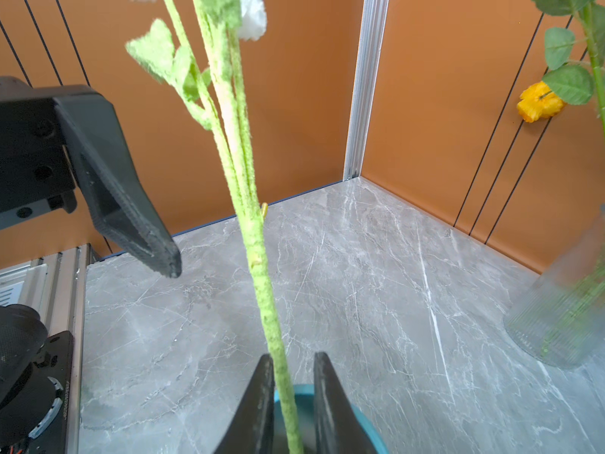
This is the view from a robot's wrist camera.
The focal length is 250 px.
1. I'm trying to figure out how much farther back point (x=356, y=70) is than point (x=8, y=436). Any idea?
44.2 centimeters
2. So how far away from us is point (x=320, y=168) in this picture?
78.3 centimeters
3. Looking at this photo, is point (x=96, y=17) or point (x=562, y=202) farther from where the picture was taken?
Point (x=562, y=202)
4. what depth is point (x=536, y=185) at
48.8 centimeters
